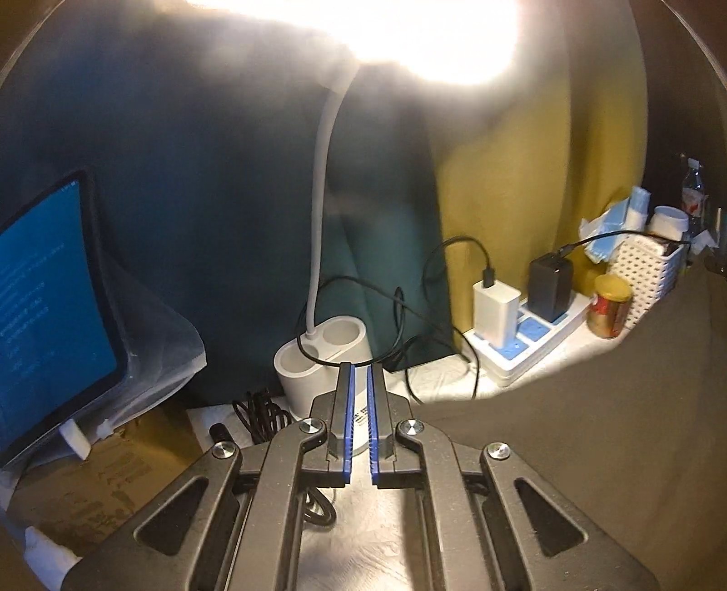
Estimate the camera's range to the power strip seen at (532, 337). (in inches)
10.0 inches
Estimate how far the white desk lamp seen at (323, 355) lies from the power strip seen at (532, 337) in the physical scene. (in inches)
8.4 inches
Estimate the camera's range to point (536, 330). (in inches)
10.2 inches
